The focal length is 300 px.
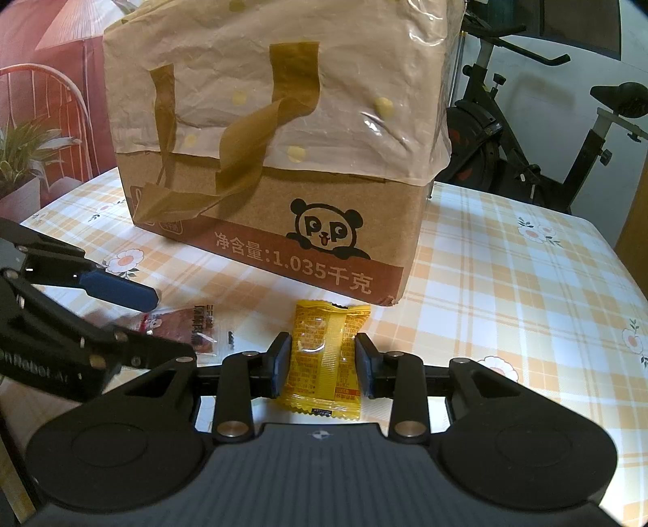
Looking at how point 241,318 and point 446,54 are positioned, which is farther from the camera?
point 241,318

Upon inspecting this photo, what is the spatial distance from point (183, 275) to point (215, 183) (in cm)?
8.0

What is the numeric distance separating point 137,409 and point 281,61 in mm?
159

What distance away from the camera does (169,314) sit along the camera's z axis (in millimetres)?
188

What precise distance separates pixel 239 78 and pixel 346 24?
0.070 meters

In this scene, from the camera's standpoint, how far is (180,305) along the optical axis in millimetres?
195

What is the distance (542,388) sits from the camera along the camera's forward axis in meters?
0.133

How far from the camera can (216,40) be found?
0.132m

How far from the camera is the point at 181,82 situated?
0.158m

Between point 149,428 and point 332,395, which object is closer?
point 149,428

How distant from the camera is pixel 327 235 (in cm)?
18.2

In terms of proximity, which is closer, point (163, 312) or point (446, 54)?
point (446, 54)

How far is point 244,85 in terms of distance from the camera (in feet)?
0.477

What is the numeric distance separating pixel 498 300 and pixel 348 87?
0.177 metres

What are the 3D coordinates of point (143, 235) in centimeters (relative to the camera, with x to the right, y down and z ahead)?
(-18.3, -3.3, 27.3)

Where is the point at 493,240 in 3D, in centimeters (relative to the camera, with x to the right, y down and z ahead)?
(17.4, -2.7, 26.8)

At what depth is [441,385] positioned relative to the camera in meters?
0.084
